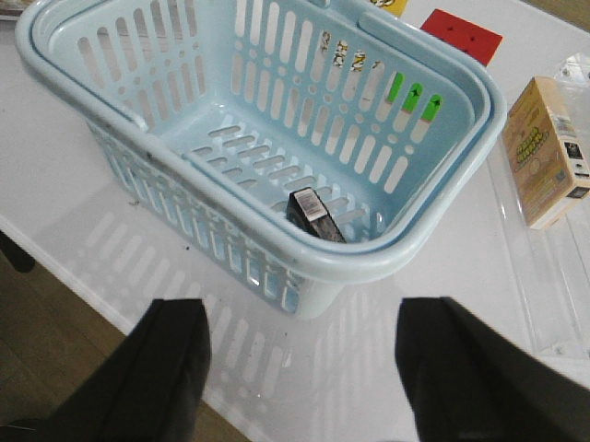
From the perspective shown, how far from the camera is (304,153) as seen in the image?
0.508 meters

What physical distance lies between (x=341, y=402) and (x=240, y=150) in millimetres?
277

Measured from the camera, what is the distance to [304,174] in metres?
0.498

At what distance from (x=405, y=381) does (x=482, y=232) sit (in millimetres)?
429

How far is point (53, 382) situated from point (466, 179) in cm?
111.2

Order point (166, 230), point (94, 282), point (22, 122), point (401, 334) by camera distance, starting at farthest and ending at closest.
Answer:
point (22, 122)
point (166, 230)
point (94, 282)
point (401, 334)

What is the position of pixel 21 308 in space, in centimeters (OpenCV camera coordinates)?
(-68.4, 25.0, 115.9)

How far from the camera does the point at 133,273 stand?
0.419 m

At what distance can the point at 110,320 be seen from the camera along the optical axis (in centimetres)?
39.6

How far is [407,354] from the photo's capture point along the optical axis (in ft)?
0.338

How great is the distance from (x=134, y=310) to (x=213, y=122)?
0.230 metres

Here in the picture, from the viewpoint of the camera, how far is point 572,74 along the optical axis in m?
0.518

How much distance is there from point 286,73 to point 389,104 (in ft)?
0.399

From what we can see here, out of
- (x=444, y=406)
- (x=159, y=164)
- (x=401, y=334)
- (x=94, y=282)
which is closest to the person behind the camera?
(x=444, y=406)

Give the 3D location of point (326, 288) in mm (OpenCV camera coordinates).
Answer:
(25, 56, 323)

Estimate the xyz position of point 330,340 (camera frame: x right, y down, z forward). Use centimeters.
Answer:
(3.4, 11.7, 40.8)

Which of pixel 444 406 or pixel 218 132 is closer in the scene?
pixel 444 406

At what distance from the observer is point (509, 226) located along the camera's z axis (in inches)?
19.83

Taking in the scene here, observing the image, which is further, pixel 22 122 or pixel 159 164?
pixel 22 122

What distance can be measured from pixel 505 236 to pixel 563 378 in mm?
458

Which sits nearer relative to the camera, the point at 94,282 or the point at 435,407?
the point at 435,407

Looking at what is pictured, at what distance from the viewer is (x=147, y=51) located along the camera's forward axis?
42.6 cm

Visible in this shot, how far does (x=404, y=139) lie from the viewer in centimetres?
41.5
